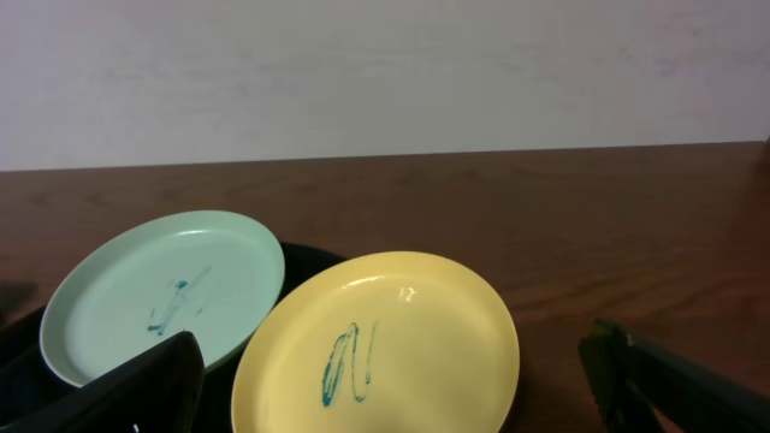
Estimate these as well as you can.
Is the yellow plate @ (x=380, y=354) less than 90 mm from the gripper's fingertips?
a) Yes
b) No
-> b
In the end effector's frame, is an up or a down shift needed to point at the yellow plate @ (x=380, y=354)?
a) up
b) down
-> b
